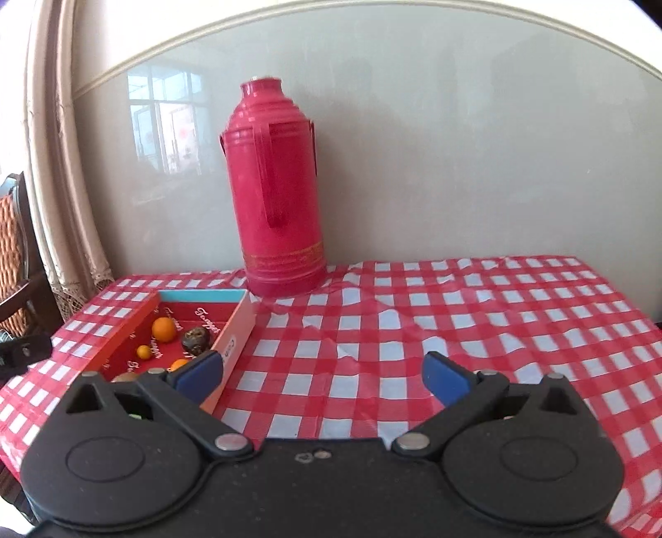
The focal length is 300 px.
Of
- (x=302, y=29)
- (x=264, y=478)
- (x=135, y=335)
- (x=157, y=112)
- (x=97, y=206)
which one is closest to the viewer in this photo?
(x=264, y=478)

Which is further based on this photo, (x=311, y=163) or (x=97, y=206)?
(x=97, y=206)

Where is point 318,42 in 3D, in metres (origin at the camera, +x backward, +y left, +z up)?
(-0.447, 0.009, 0.444)

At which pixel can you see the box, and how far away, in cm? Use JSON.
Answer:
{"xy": [238, 331], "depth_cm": 38.1}

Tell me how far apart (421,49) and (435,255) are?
1.364 ft

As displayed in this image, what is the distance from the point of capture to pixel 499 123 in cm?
46.5

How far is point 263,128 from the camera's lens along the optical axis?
366mm

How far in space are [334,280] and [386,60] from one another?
424 mm

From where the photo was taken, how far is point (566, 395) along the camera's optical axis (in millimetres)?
65

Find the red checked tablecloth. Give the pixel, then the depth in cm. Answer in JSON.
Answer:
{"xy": [455, 323], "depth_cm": 40.0}

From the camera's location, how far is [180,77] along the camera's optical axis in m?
0.497

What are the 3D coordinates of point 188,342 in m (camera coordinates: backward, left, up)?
(-0.380, 0.182, -0.082)

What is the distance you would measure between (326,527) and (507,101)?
2.168ft

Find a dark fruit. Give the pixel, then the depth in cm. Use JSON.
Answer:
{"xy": [196, 339], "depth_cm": 38.1}

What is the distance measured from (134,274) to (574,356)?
947mm

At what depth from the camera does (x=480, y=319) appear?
1.296ft

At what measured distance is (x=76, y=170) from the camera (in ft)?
1.786

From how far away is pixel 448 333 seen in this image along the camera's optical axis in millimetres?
381

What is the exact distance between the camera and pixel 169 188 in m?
0.610

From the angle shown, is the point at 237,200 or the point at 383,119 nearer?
the point at 237,200
